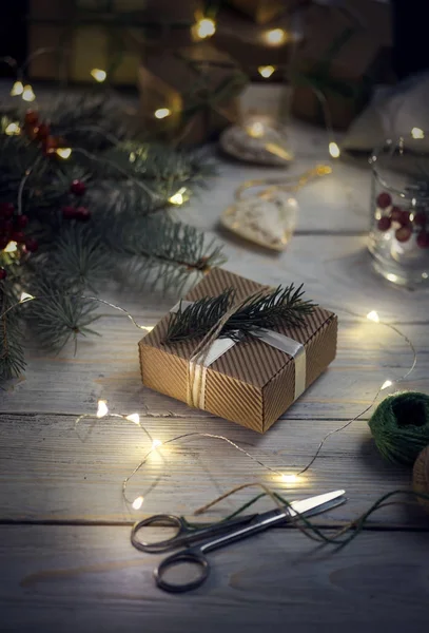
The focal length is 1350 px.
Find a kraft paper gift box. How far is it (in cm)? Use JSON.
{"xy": [245, 363], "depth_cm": 87.4}
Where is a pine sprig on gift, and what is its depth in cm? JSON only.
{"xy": [244, 317], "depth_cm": 90.5}
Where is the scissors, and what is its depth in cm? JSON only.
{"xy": [219, 537], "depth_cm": 81.3}
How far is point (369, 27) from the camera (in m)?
1.178
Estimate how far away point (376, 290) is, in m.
1.020
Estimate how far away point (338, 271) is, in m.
1.040
